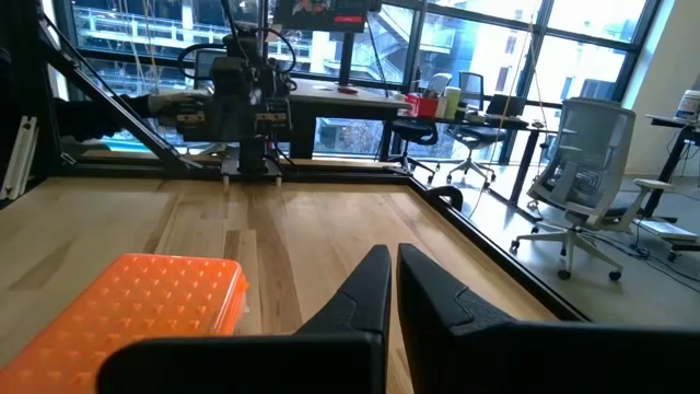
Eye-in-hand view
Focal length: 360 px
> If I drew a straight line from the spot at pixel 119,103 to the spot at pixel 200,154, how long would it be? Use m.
0.19 meters.
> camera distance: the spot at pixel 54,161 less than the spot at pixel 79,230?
Nope.
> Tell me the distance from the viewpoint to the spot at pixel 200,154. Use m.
0.80 meters.
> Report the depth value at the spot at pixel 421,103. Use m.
2.54 meters.
